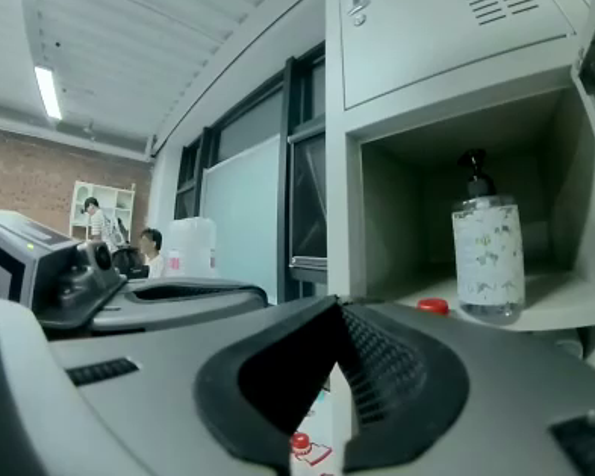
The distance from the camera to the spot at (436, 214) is 491 millimeters.
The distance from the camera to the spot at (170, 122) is 2740 millimeters.
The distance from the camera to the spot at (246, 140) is 2049 millimeters.
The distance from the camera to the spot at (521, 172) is 353 millimeters.
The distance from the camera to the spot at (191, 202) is 2886 millimeters.
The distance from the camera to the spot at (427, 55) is 158 millimeters.
